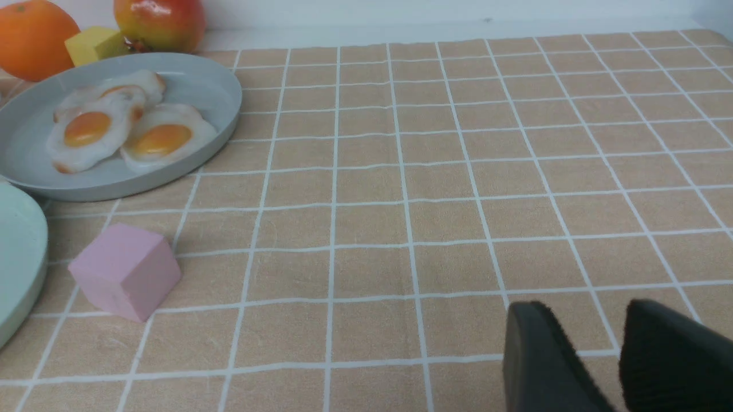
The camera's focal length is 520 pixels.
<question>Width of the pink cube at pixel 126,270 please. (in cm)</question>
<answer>About 5.4cm</answer>
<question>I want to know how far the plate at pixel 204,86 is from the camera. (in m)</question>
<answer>About 0.452m</answer>
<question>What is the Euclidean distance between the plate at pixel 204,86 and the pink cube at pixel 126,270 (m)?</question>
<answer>About 0.239m</answer>
